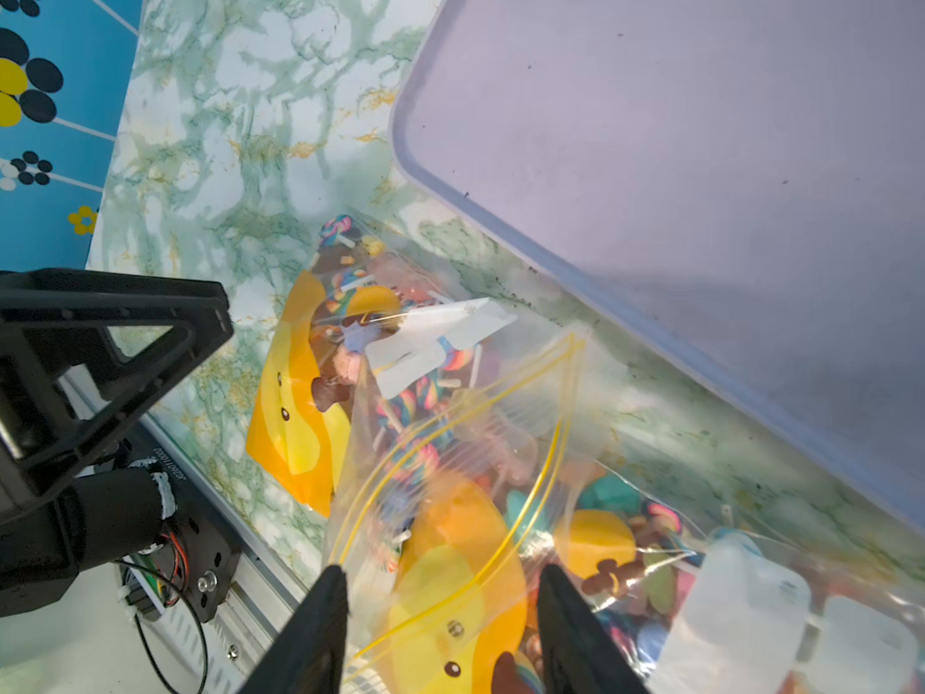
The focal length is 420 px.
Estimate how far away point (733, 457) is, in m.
0.171
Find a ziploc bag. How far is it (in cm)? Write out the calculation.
Position in the image: (454, 499)
Opposite edges: (335, 501), (554, 539)
Apparent span = √((554 − 335)² + (539 − 501)²) = 222 px
Real span ≈ 10.2 cm
Depth = focal length × real span ÷ apparent span = 420 × 10.2 ÷ 222 = 19.3 cm
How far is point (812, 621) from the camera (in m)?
0.125
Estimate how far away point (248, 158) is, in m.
0.324
